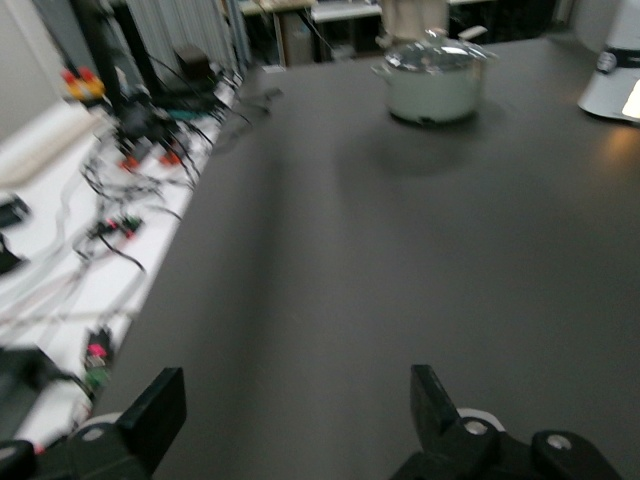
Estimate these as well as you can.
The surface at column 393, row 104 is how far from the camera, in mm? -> Around 1001 millimetres
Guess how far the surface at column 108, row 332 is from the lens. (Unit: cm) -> Around 57.0 centimetres
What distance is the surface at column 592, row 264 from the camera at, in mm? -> Around 563 millimetres
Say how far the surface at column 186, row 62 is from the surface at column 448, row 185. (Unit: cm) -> Around 102.0 centimetres
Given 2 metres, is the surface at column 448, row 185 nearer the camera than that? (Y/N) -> Y
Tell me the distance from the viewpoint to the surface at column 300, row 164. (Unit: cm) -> Around 89.8 centimetres
